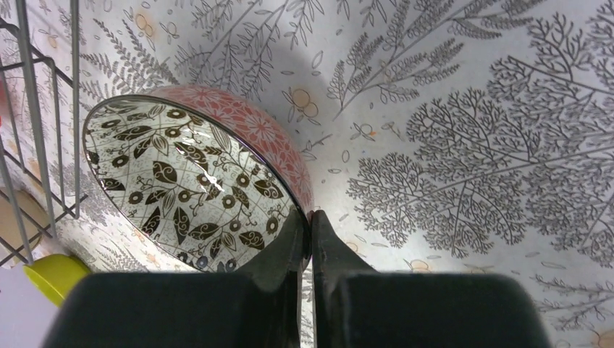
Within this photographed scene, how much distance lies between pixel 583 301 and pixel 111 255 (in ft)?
1.600

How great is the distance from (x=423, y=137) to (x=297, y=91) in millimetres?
65

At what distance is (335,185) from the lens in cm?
17.9

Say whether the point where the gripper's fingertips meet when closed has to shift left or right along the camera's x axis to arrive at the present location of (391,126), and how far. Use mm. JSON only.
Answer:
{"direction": "right", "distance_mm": 39}

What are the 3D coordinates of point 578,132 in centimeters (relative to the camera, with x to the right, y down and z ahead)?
(9.8, -1.7, 11.3)

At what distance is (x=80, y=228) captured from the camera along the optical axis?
1.388 ft

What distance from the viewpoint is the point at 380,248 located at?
0.188 metres

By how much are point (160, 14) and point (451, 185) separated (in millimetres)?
179

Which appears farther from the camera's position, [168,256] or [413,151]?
[168,256]

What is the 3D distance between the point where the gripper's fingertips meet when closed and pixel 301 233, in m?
0.038

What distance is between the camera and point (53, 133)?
0.309 m

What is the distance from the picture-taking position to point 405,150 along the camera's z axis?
0.486 feet

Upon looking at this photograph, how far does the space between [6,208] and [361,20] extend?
518mm

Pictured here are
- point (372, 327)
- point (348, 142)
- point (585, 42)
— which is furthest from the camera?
point (348, 142)

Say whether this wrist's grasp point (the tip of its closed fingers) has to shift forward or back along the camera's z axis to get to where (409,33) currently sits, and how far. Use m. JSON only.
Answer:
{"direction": "back", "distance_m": 0.027}

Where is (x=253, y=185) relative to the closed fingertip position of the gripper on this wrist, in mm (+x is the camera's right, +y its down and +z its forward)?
(-32, -13, 34)

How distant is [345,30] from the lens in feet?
0.435

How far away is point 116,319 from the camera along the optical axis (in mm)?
31

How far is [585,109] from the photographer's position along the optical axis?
109mm

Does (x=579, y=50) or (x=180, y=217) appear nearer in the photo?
(x=579, y=50)

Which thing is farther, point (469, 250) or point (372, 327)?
point (469, 250)

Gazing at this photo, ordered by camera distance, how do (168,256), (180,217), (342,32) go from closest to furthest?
1. (342,32)
2. (180,217)
3. (168,256)

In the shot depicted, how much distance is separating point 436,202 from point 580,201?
0.181 ft

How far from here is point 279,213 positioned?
17.9 cm

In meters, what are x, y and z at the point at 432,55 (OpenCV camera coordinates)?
(0.048, -0.048, 0.122)

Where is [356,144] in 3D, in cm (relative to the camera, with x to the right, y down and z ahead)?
(2.4, -1.7, 15.9)

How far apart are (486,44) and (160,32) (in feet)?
0.552
